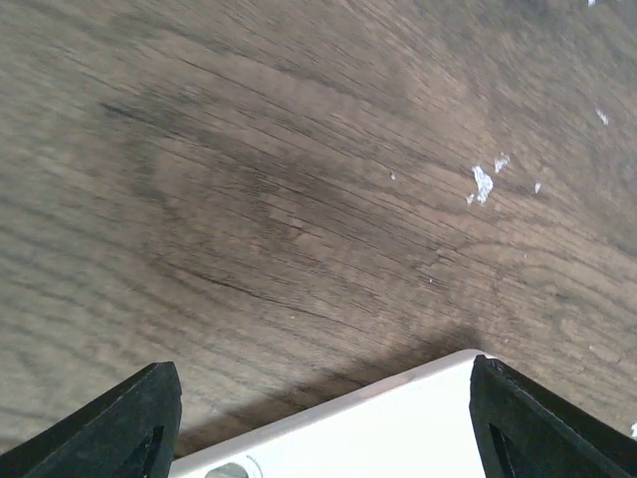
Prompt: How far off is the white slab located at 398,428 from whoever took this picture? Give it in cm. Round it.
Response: 16 centimeters

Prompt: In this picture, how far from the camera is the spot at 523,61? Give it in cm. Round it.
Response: 18 centimeters

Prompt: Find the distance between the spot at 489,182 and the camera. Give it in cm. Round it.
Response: 18 centimeters

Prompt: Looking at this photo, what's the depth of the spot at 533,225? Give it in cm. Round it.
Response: 18 centimeters

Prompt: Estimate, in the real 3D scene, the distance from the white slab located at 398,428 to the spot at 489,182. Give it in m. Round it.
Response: 0.11 meters

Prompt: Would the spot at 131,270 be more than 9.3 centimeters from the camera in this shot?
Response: yes

